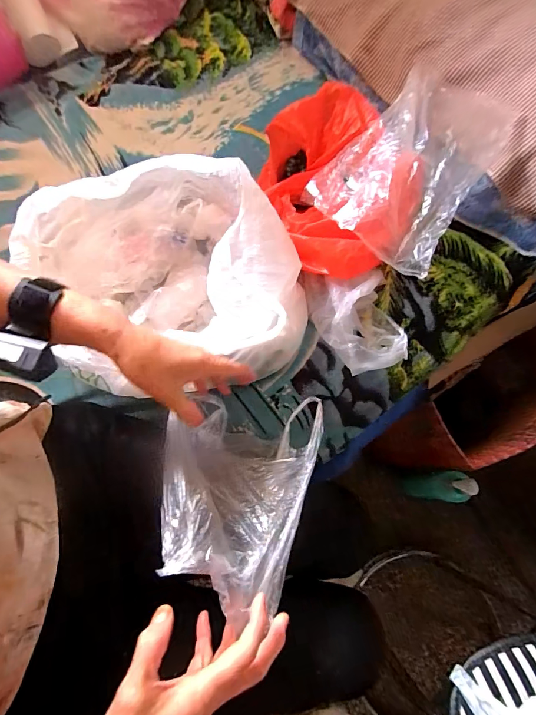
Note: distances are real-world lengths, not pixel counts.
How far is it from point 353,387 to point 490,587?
2.204ft

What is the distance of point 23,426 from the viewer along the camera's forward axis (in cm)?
37.1

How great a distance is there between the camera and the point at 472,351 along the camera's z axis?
609 millimetres

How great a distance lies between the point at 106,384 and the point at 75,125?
531 mm

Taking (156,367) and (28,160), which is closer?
(156,367)

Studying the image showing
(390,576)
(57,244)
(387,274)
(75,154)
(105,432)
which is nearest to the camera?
(105,432)

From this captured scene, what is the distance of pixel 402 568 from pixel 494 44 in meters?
1.032

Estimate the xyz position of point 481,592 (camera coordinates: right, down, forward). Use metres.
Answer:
(0.483, 0.533, 0.817)

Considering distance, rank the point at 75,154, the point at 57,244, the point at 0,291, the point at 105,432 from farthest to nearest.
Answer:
the point at 75,154, the point at 57,244, the point at 105,432, the point at 0,291

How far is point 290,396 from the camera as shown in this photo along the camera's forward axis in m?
0.536

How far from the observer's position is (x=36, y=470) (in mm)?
356

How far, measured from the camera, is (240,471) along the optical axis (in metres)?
0.416

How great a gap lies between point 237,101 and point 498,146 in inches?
18.28

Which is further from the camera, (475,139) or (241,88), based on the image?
(241,88)

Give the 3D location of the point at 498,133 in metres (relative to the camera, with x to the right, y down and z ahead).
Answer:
(0.337, -0.327, 0.528)

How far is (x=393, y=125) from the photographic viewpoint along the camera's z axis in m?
0.510

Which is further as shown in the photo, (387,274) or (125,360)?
(387,274)

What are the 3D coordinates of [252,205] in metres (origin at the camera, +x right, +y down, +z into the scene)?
(-0.017, -0.171, 0.404)

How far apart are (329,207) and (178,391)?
1.106 feet

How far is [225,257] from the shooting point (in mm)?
396

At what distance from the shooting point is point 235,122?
682 mm

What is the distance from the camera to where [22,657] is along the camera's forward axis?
30.3 centimetres

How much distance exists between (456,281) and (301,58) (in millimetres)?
520
